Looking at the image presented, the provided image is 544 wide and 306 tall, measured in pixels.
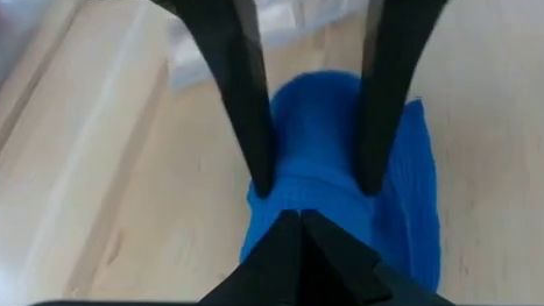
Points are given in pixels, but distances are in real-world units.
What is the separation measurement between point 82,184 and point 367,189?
164 millimetres

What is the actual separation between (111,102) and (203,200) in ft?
0.360

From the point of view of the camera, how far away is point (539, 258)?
0.134 m

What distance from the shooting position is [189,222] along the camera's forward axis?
0.587 ft

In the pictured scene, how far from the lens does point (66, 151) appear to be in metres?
0.230

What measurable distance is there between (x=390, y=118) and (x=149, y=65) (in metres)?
0.184

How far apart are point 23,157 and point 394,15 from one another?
241mm

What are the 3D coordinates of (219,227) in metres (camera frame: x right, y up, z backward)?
(-0.025, -0.035, -0.173)

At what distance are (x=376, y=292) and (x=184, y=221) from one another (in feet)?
0.439

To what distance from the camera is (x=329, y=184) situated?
127 mm

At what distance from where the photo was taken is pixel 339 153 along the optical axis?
0.133 meters

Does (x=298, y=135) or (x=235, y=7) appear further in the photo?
(x=298, y=135)

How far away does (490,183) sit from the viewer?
5.98 inches

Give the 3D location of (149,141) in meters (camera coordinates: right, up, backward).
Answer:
(-0.071, 0.007, -0.215)

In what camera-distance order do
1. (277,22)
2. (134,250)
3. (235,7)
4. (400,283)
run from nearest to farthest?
(400,283) < (235,7) < (134,250) < (277,22)

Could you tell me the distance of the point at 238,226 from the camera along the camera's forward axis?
0.171m

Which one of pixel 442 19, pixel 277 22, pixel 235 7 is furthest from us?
pixel 277 22

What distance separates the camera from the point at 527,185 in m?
0.148

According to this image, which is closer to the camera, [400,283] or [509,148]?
[400,283]

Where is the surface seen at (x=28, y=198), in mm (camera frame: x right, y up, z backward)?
(-147, -27, -218)

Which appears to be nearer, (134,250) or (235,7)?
(235,7)

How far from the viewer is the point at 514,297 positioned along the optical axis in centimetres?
13.0
